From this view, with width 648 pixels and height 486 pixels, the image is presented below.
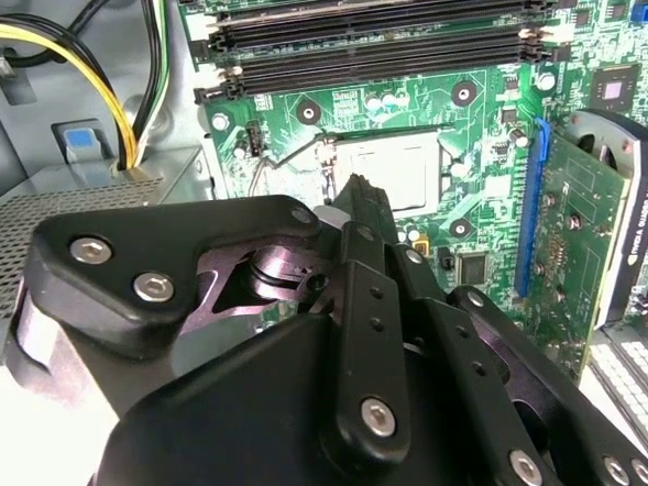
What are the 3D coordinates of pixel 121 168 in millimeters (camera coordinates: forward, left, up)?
(214, 99, 36)

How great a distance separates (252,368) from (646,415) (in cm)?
25.5

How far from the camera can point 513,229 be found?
246 millimetres

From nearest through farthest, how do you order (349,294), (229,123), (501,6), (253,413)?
(253,413)
(349,294)
(501,6)
(229,123)

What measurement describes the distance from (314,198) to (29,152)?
0.504ft

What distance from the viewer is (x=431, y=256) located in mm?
255

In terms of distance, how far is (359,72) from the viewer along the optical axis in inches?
7.74

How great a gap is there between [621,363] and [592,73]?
0.173m

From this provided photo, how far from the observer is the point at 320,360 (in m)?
0.079

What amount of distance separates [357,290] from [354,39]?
0.471ft

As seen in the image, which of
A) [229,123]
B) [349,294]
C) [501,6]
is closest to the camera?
[349,294]

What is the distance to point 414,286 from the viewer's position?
0.113 m

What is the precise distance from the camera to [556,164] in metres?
0.199

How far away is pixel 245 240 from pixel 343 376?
0.041m

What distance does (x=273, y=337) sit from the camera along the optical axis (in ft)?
0.262

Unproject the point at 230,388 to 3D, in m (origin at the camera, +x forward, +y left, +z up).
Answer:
(0.066, 0.014, -0.022)

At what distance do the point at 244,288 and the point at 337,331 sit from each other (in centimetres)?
3.7

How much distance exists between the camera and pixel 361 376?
0.069 meters

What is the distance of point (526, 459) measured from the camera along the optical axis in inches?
2.68

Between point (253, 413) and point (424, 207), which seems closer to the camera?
point (253, 413)

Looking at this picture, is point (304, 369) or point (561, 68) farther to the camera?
point (561, 68)

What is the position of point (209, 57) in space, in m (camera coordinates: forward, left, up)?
(0.187, 0.050, 0.080)
